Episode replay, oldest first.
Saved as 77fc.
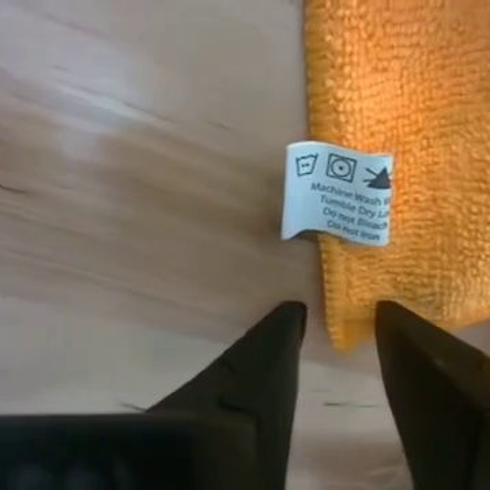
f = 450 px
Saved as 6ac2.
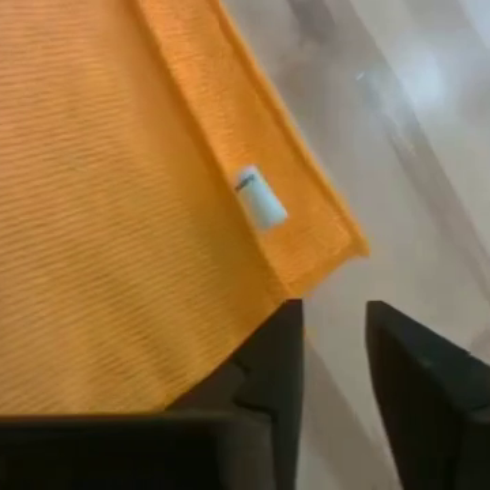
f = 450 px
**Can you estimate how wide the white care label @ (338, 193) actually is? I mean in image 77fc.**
19 mm

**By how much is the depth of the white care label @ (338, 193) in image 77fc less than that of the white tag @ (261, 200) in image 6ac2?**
58 mm

